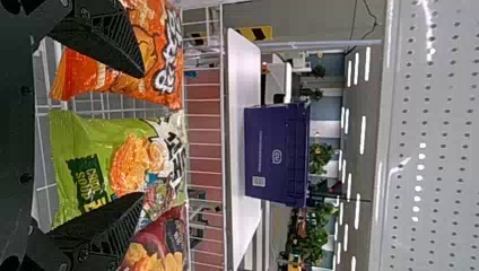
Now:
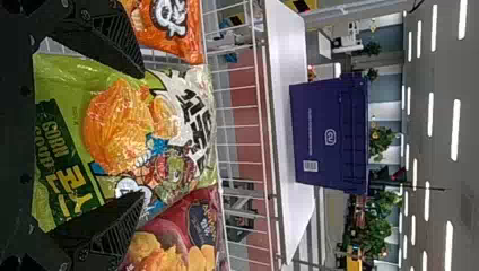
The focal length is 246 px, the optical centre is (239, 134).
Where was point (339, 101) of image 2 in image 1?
[286, 126]
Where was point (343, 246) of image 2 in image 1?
[286, 254]
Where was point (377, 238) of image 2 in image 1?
[316, 246]
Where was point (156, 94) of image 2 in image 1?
[152, 140]
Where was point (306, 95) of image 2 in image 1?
[258, 118]
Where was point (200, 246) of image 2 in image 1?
[173, 253]
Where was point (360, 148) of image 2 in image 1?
[301, 167]
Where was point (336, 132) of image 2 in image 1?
[281, 152]
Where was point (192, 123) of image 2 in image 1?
[174, 159]
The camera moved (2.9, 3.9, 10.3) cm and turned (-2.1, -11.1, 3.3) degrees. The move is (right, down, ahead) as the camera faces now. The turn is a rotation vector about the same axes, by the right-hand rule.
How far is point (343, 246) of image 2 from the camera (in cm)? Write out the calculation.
Match in image 1: (286, 254)
Lens distortion: small
Corrected for the turn = (286, 254) rotated by (2.1, 11.1, -3.3) degrees = (344, 245)
Shift in x = 344 - 343 = 1 px, too small to triangulate
Depth ≈ 725.4 cm
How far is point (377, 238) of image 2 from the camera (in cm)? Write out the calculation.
Match in image 1: (316, 246)
Lens distortion: small
Corrected for the turn = (316, 246) rotated by (2.1, 11.1, -3.3) degrees = (377, 238)
Shift in x = 377 - 377 = 0 px, too small to triangulate
Depth ≈ 713.4 cm
